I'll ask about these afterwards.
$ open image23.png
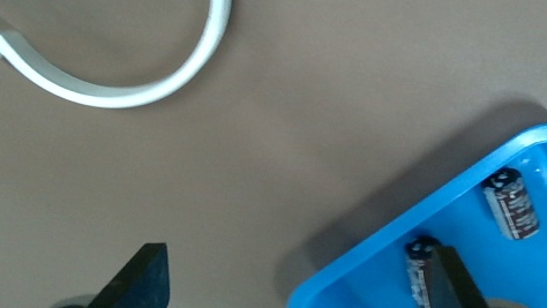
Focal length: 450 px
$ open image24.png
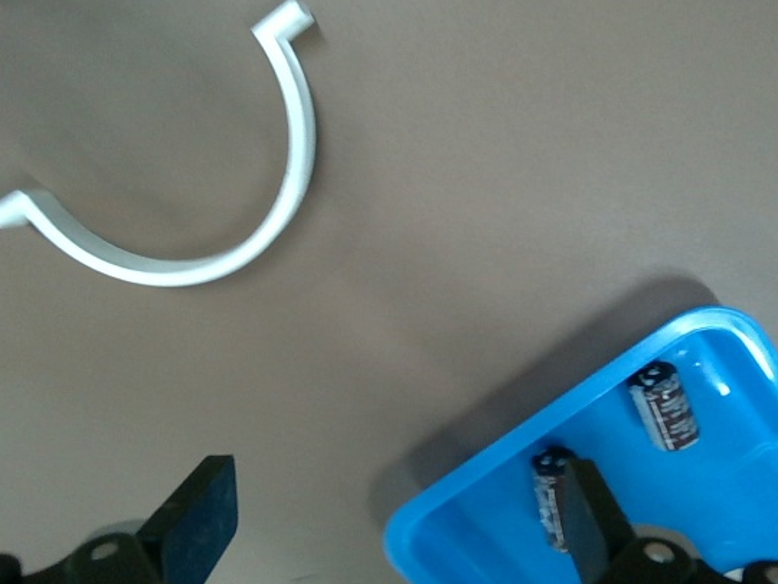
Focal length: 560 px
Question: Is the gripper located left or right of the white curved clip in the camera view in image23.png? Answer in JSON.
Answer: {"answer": "right"}

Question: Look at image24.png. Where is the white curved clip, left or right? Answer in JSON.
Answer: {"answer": "left"}

